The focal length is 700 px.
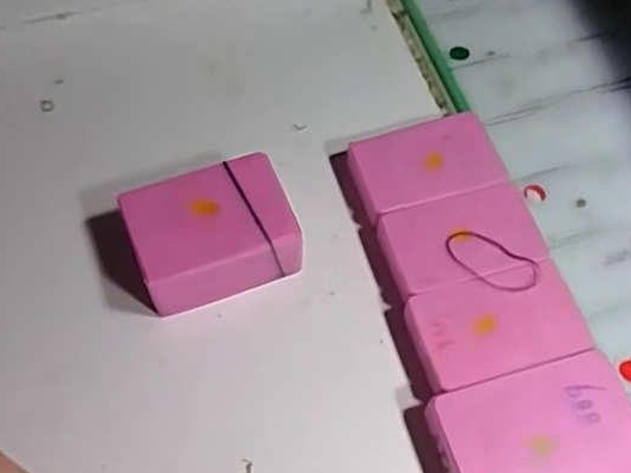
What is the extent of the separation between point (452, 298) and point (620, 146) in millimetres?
132

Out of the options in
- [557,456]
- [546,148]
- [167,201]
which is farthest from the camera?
[546,148]

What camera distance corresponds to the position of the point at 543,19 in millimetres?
402

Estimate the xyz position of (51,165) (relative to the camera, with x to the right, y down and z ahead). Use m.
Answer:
(-0.130, -0.034, 0.352)

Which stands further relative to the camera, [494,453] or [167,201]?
[167,201]

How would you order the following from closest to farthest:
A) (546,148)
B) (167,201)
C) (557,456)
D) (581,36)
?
(557,456)
(167,201)
(546,148)
(581,36)

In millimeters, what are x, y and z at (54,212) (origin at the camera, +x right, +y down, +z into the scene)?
(-125, -11, 338)

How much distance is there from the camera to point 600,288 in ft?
1.029

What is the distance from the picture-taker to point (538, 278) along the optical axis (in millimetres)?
303

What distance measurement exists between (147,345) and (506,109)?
0.214 m

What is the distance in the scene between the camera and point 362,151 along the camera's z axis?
33.9 cm

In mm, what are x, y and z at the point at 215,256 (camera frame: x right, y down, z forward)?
(-41, 9, 290)

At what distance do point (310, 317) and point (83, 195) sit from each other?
129 millimetres

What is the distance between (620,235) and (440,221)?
89 mm

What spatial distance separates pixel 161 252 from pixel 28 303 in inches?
2.83

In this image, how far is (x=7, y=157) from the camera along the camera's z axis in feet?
1.157

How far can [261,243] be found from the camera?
11.56 inches

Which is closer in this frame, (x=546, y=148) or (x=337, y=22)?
(x=546, y=148)

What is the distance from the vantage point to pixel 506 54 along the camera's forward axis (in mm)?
386

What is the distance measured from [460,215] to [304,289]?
0.079 metres

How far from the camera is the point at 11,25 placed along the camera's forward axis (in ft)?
1.308

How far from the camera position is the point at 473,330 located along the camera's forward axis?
0.958ft

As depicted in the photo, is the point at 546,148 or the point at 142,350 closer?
the point at 142,350
